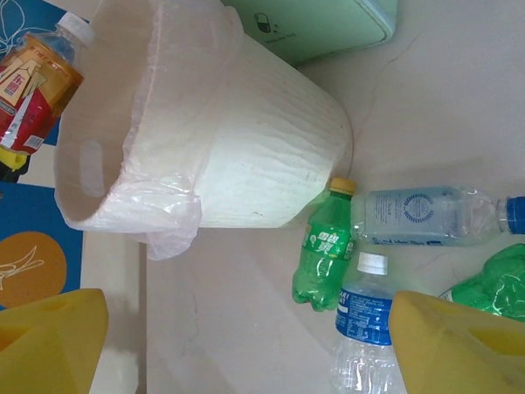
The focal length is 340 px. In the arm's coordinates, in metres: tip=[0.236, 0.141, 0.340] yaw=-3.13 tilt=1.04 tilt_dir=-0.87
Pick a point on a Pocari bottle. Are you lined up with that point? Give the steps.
Pocari bottle: pixel (444, 215)
Going straight down, the gripper lands at: (496, 288)
Error right in the image ≈ -0.031 m
Error up in the image ≈ 0.063 m
Image right, in the arm's axes = (cos(yaw), sin(yaw)) = (cos(-3.13), sin(-3.13)) = (-1.000, -0.012)
Image up, in the arm's axes = (-sin(yaw), cos(yaw)) = (0.012, -1.000)
Move = error right × image right + error up × image up = -0.031 × (-1.000, -0.012) + 0.063 × (0.012, -1.000) = (0.032, -0.063) m
New position = tip + move = (0.236, 0.141) + (0.032, -0.063) = (0.268, 0.078) m
Length of the move = √(0.032² + (-0.063)²) = 0.071 m
Lined up (within 0.02 m)? 0.071 ≥ 0.02, so no
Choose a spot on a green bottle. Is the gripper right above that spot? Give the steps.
Green bottle: pixel (326, 254)
Going straight down, the gripper lands at: (496, 288)
Error right in the image ≈ -0.162 m
Error up in the image ≈ 0.034 m
Image right, in the arm's axes = (cos(yaw), sin(yaw)) = (cos(-3.13), sin(-3.13)) = (-1.000, -0.012)
Image up, in the arm's axes = (-sin(yaw), cos(yaw)) = (0.012, -1.000)
Move = error right × image right + error up × image up = -0.162 × (-1.000, -0.012) + 0.034 × (0.012, -1.000) = (0.162, -0.032) m
New position = tip + move = (0.236, 0.141) + (0.162, -0.032) = (0.398, 0.109) m
Length of the move = √(0.162² + (-0.032)²) = 0.165 m
Lined up (within 0.02 m)? 0.165 ≥ 0.02, so no
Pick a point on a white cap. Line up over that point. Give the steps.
White cap: pixel (69, 22)
Going straight down, the gripper lands at: (496, 288)
Error right in the image ≈ -0.219 m
Error up in the image ≈ 0.225 m
Image right, in the arm's axes = (cos(yaw), sin(yaw)) = (cos(-3.13), sin(-3.13)) = (-1.000, -0.012)
Image up, in the arm's axes = (-sin(yaw), cos(yaw)) = (0.012, -1.000)
Move = error right × image right + error up × image up = -0.219 × (-1.000, -0.012) + 0.225 × (0.012, -1.000) = (0.222, -0.222) m
New position = tip + move = (0.236, 0.141) + (0.222, -0.222) = (0.458, -0.081) m
Length of the move = √(0.222² + (-0.222)²) = 0.314 m
Lined up before moving (within 0.02 m)? 0.314 ≥ 0.02, so no
